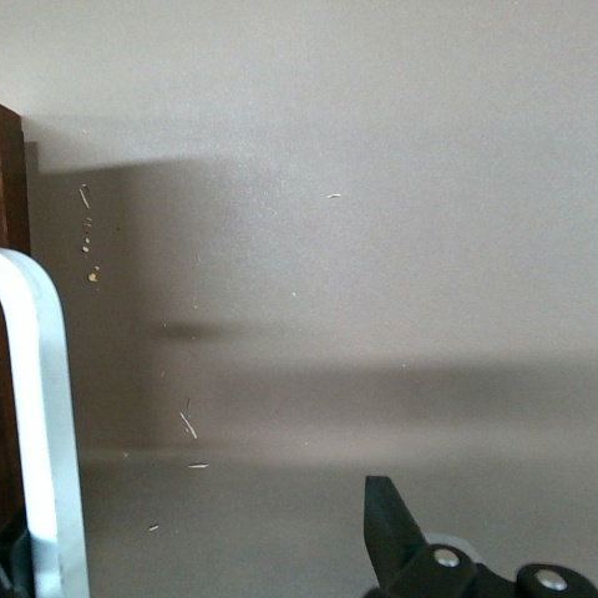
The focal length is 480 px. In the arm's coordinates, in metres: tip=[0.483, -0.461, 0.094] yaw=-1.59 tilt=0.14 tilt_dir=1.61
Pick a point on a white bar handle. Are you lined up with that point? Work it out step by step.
White bar handle: at (24, 289)
Spot straight below the gripper: (262, 398)
Gap right in the image ≈ -0.034 m
Gap up in the image ≈ 0.071 m
Image right, in the arm's axes = (cos(yaw), sin(yaw)) = (cos(-1.59), sin(-1.59)) = (-0.019, -1.000)
Image up, in the arm's axes = (-sin(yaw), cos(yaw)) = (1.000, -0.019)
Move = gap right · image right + gap up · image up = -0.034 · (-0.019, -1.000) + 0.071 · (1.000, -0.019) = (0.072, 0.033) m
Target = tip + move = (0.483, -0.461) + (0.072, 0.033) = (0.555, -0.428) m
Distance to move = √(0.072² + 0.033²) = 0.079 m
Lined up (within 0.02 m)? 0.079 ≥ 0.02, so no
